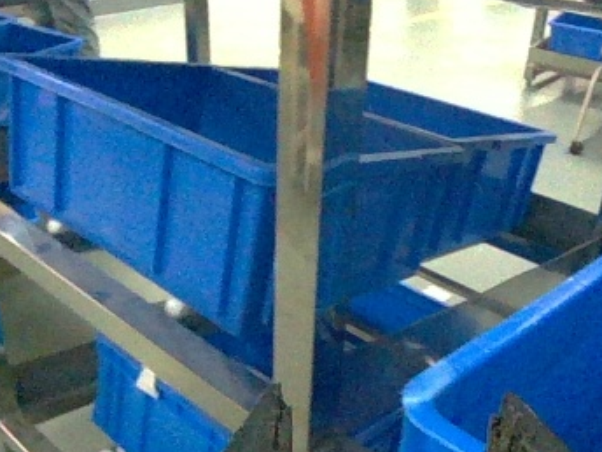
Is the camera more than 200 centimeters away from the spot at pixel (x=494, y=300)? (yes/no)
no
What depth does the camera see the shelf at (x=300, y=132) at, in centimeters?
Around 43.7 centimeters.
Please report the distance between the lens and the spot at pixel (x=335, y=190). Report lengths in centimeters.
Its depth is about 45.5 centimeters.
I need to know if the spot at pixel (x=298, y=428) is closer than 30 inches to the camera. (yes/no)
yes
